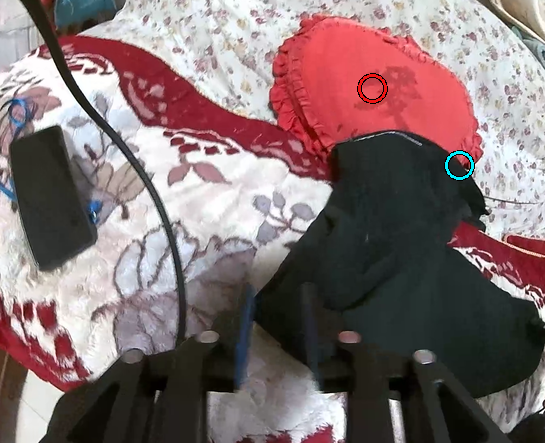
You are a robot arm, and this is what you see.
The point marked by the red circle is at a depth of 0.329 meters.
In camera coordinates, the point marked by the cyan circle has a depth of 0.357 meters.
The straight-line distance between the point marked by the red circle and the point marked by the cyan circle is 0.215 meters.
